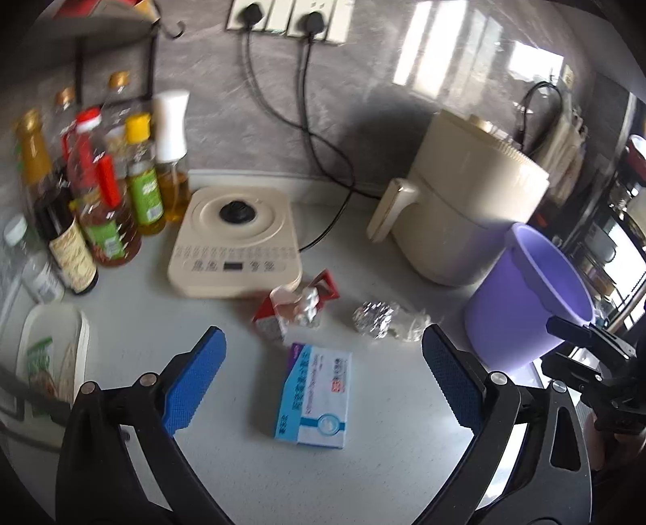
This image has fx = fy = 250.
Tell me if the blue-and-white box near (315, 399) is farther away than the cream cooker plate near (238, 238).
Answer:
No.
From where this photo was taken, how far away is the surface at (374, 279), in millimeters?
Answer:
366mm.
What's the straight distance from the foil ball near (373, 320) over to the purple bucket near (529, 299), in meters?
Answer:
0.192m.
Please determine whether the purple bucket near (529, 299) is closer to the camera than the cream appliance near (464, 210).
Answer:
Yes.
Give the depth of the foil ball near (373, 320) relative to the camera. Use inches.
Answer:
10.7in.
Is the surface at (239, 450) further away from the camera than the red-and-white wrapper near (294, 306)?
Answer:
No.
